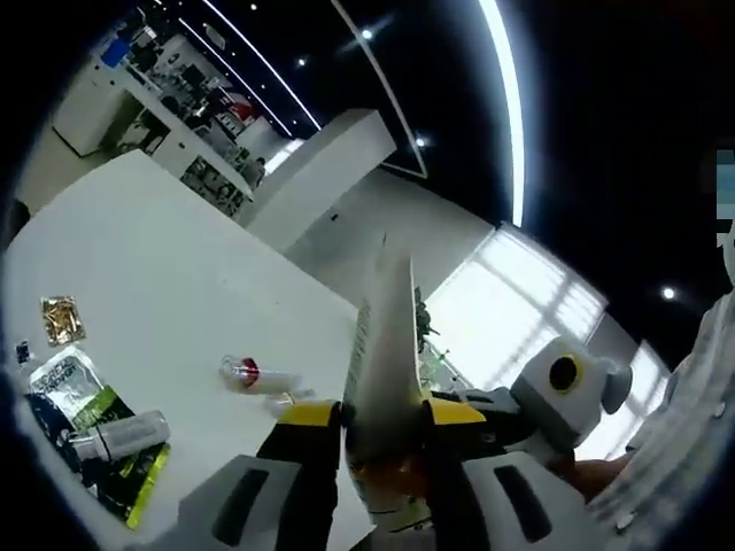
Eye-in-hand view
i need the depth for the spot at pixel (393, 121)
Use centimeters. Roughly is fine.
260 cm

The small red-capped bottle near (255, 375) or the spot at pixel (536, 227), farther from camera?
the spot at pixel (536, 227)

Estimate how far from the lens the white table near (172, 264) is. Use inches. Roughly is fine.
14 in

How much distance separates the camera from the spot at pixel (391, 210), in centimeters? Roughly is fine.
344 cm

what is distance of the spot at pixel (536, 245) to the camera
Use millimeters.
2573 mm

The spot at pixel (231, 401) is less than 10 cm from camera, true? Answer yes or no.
no

